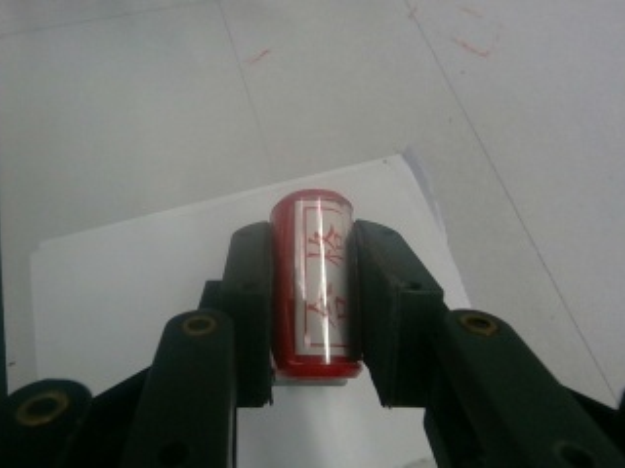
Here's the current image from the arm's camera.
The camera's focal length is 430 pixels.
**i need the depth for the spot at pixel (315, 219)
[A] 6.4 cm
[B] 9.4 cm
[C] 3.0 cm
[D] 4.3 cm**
[B]

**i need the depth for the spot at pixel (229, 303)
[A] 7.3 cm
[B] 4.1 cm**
[A]

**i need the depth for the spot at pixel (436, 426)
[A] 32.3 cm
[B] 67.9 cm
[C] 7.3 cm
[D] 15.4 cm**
[C]

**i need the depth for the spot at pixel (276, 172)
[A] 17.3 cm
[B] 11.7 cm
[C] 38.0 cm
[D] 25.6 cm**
[A]

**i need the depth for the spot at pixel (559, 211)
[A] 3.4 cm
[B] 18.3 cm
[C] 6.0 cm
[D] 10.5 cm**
[B]

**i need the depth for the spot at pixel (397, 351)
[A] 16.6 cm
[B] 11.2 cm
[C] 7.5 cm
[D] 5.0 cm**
[C]

